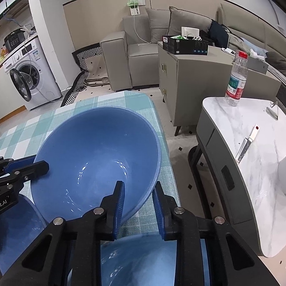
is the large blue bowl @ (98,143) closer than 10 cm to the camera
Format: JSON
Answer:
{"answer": false}
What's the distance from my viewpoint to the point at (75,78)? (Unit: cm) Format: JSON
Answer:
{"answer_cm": 142.0}
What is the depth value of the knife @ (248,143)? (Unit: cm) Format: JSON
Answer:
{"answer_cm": 32.6}
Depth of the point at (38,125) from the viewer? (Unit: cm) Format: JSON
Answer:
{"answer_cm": 33.2}
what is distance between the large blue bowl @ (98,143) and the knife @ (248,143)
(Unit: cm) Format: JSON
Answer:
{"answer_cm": 41.6}
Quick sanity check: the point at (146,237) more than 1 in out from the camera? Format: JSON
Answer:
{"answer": true}
